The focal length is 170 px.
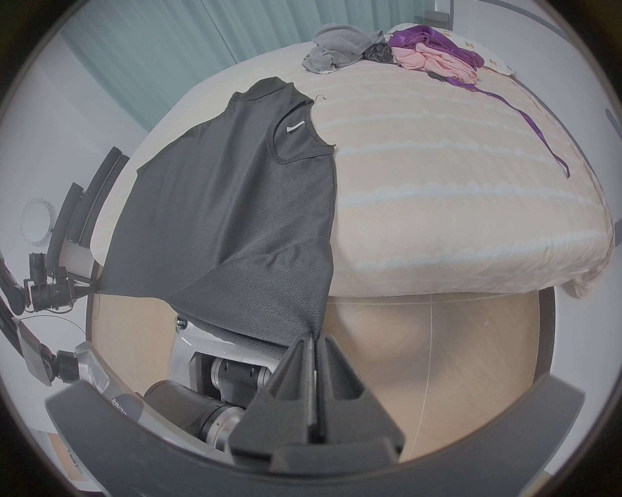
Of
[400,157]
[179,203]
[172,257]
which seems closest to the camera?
[400,157]

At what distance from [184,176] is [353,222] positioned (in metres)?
0.331

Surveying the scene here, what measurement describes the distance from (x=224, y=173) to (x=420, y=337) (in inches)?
25.36

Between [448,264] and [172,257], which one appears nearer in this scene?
[448,264]

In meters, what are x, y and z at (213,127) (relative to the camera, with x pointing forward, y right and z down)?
(0.306, -0.228, -0.284)

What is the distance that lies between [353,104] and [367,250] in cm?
26.1

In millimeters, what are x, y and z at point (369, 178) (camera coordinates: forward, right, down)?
(174, 66, -79)

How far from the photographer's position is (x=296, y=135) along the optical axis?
0.223 metres

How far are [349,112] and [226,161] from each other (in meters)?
0.217

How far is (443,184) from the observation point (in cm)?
15.1

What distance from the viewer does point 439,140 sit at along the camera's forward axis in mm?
171

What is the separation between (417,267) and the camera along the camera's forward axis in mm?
163

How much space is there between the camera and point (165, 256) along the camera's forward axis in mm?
223

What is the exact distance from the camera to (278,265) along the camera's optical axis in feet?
0.541

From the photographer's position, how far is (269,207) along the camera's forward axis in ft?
0.617

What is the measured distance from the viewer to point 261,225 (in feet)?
0.605

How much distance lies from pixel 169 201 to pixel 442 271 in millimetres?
450

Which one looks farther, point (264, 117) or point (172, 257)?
point (264, 117)

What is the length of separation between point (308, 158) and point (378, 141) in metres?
0.098

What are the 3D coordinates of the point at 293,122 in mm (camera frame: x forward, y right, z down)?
(238, -29, -210)

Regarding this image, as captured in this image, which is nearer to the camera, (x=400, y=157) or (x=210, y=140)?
(x=400, y=157)

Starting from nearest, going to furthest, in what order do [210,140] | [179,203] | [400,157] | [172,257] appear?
[400,157], [172,257], [179,203], [210,140]

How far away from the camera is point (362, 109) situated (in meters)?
0.222
